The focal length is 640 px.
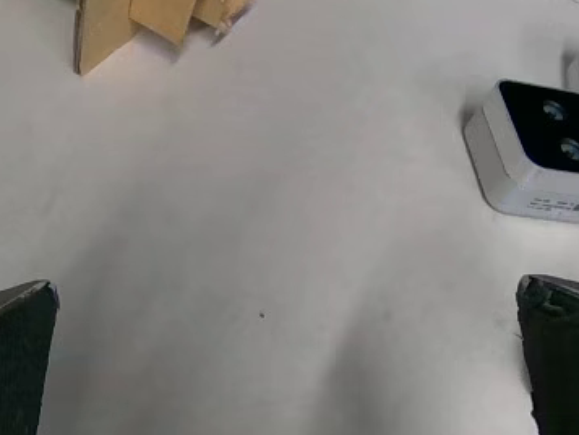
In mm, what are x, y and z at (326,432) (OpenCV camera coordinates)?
(9, 51, 151)

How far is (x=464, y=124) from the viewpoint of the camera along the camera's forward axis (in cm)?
24.9

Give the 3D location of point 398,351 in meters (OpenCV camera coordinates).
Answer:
(0.029, 0.036, 0.173)

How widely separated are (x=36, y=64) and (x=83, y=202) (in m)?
0.056

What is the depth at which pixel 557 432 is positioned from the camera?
0.088 m

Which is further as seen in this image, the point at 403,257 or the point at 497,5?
the point at 497,5

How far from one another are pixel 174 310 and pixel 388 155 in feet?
0.328

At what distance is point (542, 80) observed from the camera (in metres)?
0.286

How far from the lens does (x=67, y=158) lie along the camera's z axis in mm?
177

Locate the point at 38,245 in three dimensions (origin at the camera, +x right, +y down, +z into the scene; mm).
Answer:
(-64, 7, 157)

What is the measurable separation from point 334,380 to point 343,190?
6.6cm

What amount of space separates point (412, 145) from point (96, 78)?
0.109 m

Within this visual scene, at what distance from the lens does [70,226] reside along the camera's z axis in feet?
0.537

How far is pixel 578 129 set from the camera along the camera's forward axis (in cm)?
23.1

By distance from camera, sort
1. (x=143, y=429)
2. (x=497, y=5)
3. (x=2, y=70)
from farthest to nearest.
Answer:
(x=497, y=5) → (x=2, y=70) → (x=143, y=429)

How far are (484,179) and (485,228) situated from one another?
20 millimetres

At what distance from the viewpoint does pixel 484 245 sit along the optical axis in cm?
21.0

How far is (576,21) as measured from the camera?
331 millimetres

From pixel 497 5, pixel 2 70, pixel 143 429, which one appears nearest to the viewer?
pixel 143 429

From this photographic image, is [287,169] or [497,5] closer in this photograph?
[287,169]

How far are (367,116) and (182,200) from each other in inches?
3.26

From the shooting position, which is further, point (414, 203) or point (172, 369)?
point (414, 203)

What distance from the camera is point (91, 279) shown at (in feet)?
0.512
